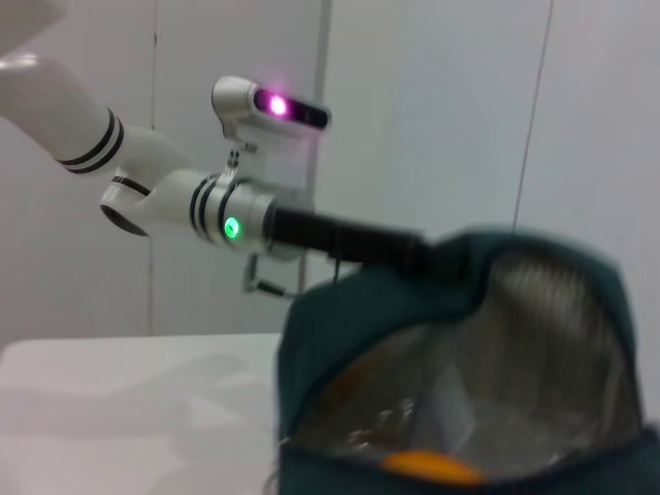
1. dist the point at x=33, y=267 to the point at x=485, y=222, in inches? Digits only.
39.9
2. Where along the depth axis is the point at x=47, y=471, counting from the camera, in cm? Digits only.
50.4
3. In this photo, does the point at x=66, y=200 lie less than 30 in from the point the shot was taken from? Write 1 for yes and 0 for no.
0
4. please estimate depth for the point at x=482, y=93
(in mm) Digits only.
781
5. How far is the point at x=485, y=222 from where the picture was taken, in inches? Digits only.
31.0
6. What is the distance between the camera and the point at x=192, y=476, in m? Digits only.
0.518
